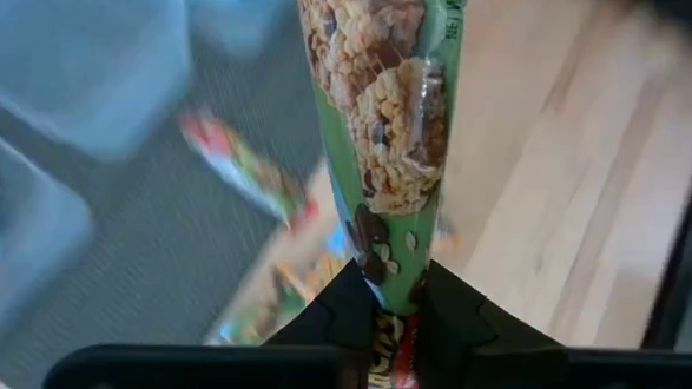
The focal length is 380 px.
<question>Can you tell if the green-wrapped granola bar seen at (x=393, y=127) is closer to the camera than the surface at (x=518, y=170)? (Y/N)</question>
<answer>Y</answer>
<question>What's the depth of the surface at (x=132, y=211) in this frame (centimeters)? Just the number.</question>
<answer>31.1</answer>
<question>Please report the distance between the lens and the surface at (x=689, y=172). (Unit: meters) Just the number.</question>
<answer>0.448</answer>
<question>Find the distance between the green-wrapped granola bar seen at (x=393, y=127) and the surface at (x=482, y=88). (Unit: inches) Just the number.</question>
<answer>15.2</answer>
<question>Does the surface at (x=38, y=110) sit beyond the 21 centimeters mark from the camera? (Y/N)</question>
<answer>Y</answer>
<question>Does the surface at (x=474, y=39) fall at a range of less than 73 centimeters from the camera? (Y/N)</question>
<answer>Y</answer>
